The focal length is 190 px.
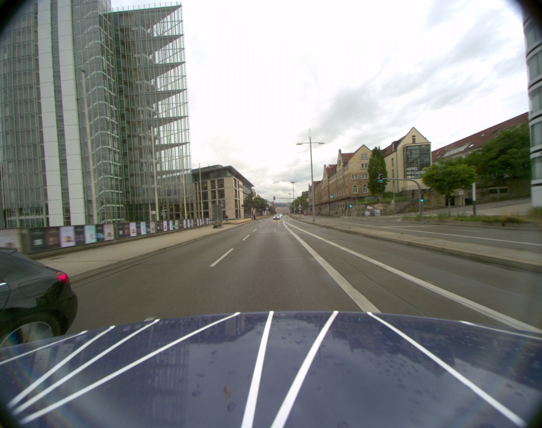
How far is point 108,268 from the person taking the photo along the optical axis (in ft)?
19.7

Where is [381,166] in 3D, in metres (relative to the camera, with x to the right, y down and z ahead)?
(27.02, -12.33, 46.84)

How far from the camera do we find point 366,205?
4563 centimetres

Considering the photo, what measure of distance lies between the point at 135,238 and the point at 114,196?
4790 centimetres

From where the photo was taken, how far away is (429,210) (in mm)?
39844

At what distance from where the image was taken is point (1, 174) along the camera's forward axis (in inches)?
2205

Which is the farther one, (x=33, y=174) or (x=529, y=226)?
(x=33, y=174)

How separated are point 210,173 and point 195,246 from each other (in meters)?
67.1

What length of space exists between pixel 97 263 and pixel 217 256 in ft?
13.3

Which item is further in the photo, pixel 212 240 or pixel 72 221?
pixel 72 221

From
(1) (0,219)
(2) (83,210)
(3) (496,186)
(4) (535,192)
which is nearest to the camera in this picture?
(4) (535,192)

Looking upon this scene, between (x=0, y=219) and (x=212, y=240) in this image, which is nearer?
(x=212, y=240)

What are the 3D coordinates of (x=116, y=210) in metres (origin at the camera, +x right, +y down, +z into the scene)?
(-39.57, -1.44, 48.59)

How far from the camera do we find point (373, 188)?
4786 cm

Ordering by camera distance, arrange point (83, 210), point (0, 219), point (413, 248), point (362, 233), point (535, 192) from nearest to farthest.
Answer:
point (413, 248)
point (362, 233)
point (535, 192)
point (83, 210)
point (0, 219)

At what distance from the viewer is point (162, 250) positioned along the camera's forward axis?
8.85 meters

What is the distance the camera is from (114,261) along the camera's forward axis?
22.8 feet

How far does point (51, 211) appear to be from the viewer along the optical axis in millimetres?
48268

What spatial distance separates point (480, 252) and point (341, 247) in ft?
14.4

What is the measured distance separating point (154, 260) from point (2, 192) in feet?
292

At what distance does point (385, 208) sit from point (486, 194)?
21.0m

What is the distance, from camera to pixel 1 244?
236 inches

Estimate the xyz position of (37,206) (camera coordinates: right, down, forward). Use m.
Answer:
(-60.59, -2.58, 49.16)
